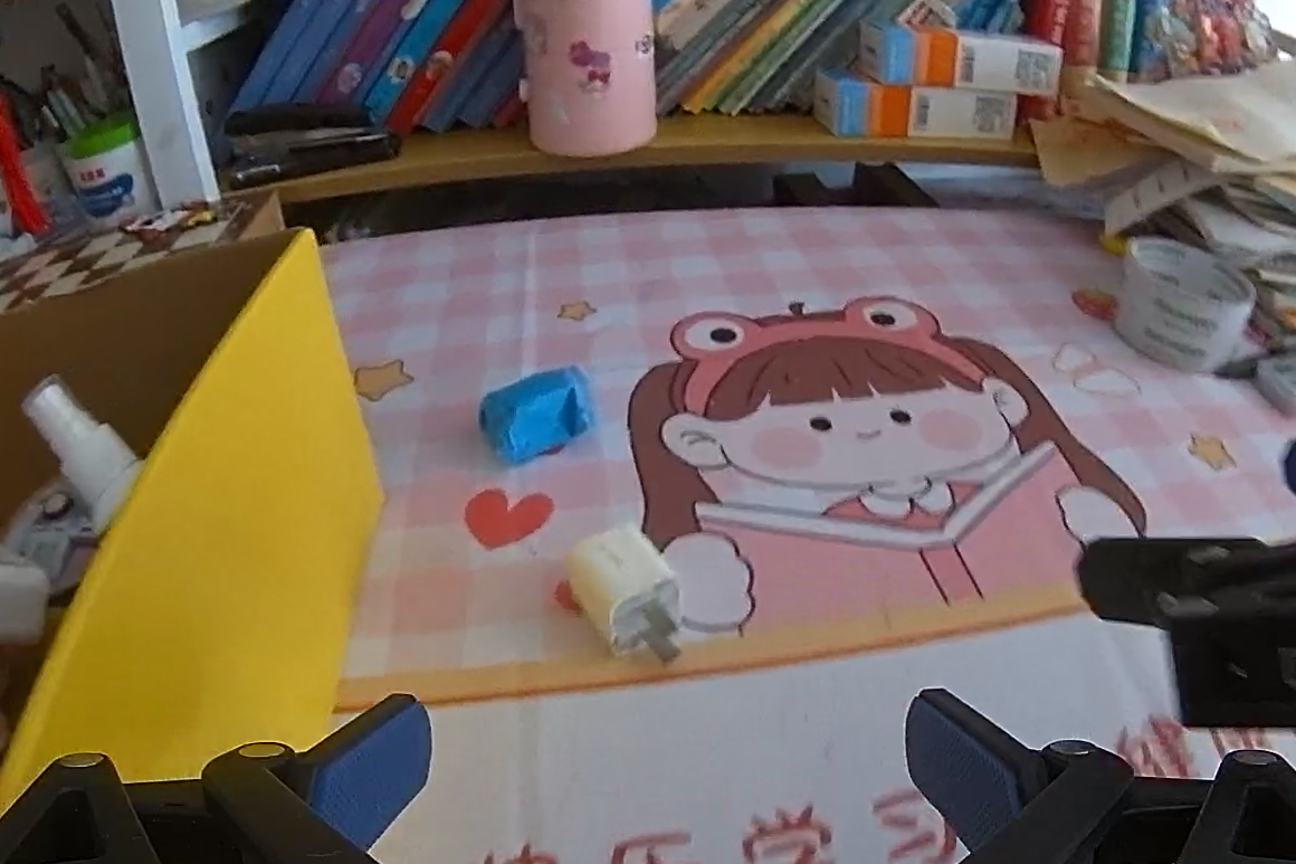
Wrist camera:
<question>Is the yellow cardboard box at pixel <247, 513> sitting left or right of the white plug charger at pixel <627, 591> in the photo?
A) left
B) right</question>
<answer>A</answer>
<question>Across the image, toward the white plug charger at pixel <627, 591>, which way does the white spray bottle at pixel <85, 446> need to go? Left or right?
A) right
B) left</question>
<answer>A</answer>
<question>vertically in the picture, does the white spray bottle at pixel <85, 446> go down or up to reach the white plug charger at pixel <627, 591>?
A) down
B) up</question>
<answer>A</answer>
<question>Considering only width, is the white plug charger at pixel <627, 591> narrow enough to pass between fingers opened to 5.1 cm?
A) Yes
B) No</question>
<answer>A</answer>
